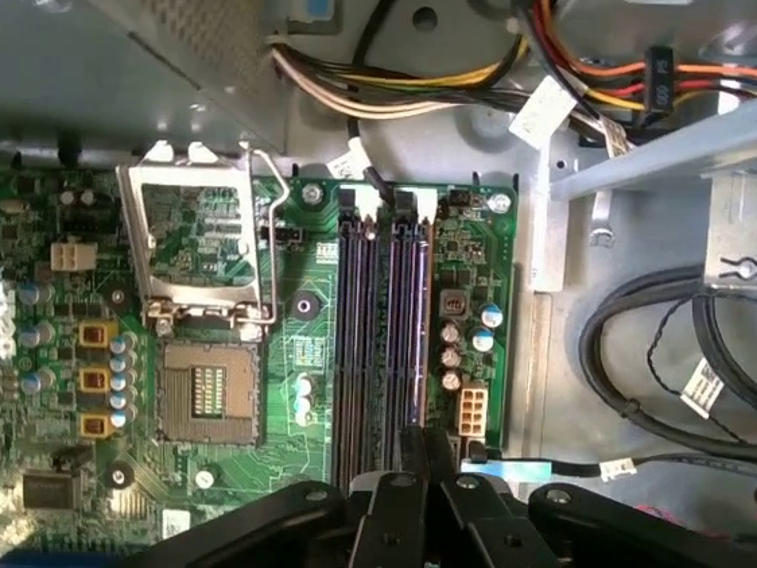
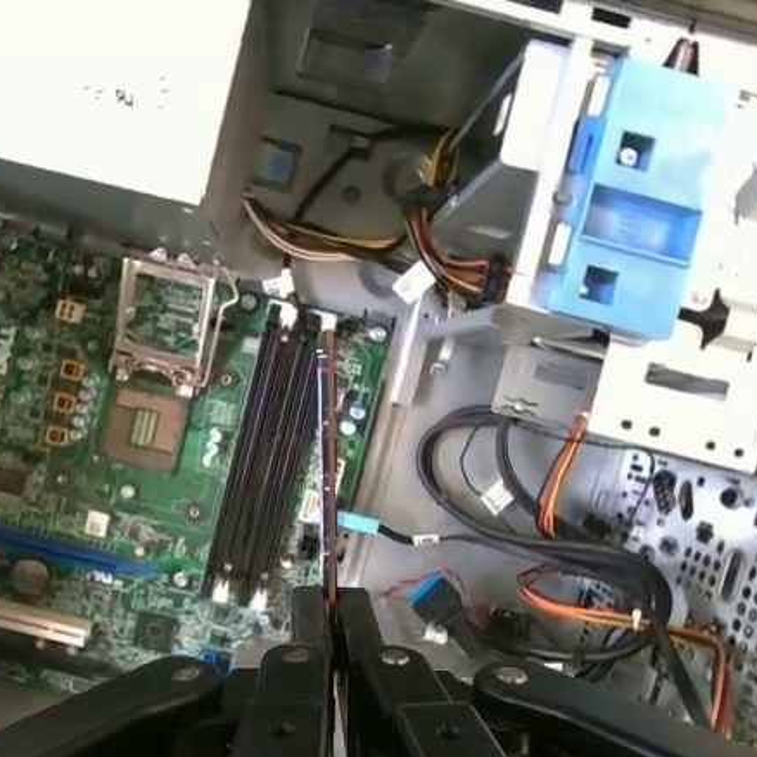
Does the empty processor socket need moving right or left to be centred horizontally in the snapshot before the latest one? right
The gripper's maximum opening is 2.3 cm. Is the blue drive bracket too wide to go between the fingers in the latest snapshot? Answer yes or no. yes
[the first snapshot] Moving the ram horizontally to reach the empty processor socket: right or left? left
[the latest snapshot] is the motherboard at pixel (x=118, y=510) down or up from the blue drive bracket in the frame down
